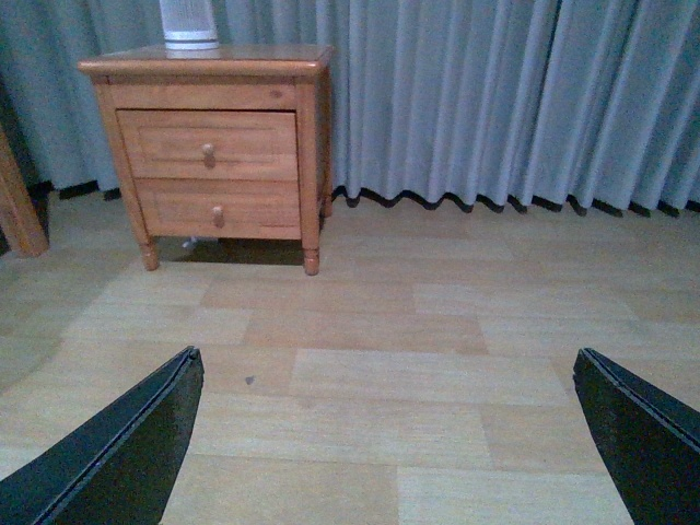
**Question:** Determine whether pixel (132, 287) is located at a distance greater than 50 centimeters from the camera.
1. Yes
2. No
**Answer:** 1.

**Question:** Estimate the camera's range to pixel (306, 494).
1. 133.1 centimeters
2. 90.3 centimeters
3. 61.2 centimeters
**Answer:** 3.

**Question:** Which sits closer to the camera, pixel (511, 222) or pixel (366, 263), in this frame?
1. pixel (511, 222)
2. pixel (366, 263)
**Answer:** 2.

**Question:** Which lies at the greater depth: pixel (229, 117) or pixel (345, 264)?
1. pixel (229, 117)
2. pixel (345, 264)
**Answer:** 2.

